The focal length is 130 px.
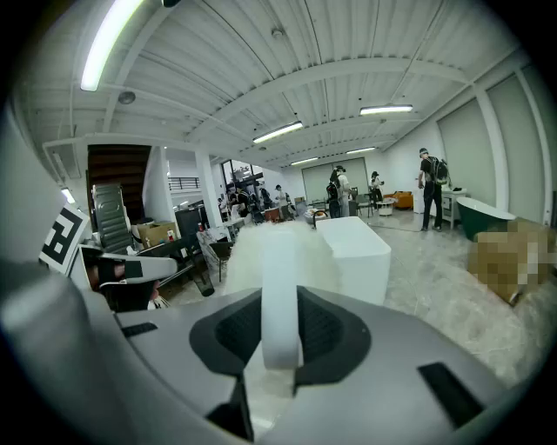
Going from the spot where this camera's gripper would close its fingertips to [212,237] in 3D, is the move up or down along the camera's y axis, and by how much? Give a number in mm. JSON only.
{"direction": "down", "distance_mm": 198}

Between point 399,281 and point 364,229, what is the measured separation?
75.3cm

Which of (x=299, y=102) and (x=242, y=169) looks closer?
(x=299, y=102)

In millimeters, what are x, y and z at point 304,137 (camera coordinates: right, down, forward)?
(688, -2672, 3641)

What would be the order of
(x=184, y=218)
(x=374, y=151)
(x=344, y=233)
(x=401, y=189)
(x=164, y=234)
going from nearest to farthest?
(x=344, y=233) → (x=164, y=234) → (x=184, y=218) → (x=401, y=189) → (x=374, y=151)

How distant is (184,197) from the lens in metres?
7.311

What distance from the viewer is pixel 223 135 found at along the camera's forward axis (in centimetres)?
257.8

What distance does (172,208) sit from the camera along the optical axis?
2.037m

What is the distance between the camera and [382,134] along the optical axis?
341.2cm

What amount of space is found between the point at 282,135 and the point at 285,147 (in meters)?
0.968

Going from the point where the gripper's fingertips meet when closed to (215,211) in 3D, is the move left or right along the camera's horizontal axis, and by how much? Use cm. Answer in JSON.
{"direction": "left", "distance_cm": 148.4}

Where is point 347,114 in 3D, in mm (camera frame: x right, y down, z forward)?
(1557, -2598, 2397)

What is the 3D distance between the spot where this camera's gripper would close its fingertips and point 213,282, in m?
2.311

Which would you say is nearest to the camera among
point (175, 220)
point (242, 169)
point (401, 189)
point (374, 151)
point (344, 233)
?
point (344, 233)

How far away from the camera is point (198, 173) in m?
2.599

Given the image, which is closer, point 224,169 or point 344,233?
point 344,233

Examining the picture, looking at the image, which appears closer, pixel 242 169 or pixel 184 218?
pixel 184 218

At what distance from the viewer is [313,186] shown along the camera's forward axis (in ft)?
20.589

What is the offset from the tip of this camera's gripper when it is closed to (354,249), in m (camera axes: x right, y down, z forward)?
(0.602, 0.163, 0.884)

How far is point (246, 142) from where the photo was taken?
331.2cm

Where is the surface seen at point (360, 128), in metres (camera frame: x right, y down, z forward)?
(2.350, -2.856, 3.076)

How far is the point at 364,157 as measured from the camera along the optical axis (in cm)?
500.1

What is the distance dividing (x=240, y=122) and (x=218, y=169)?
7215mm

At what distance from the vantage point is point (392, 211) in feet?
12.622

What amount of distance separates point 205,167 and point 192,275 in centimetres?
229.0

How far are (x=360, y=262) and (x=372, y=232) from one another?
539mm

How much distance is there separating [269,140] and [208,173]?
6.584ft
